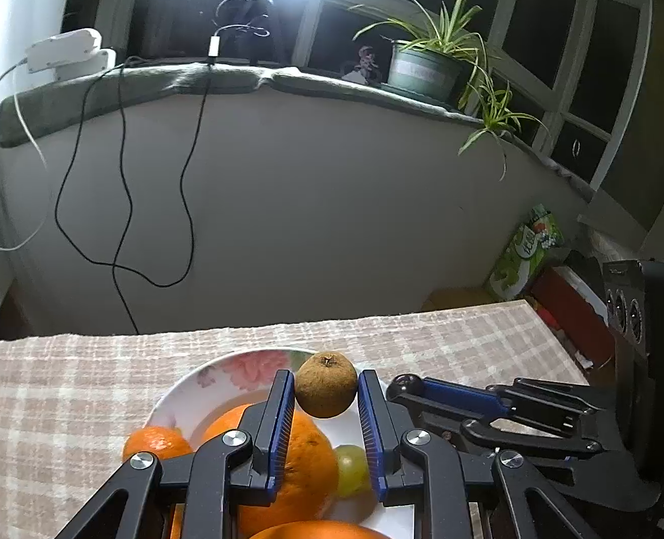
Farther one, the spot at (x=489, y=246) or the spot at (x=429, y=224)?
spot at (x=489, y=246)
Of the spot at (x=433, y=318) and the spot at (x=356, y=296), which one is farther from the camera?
spot at (x=356, y=296)
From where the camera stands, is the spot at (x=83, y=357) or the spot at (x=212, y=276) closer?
spot at (x=83, y=357)
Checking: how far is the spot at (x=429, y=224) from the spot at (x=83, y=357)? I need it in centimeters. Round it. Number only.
64
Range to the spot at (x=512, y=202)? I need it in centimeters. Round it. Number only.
69
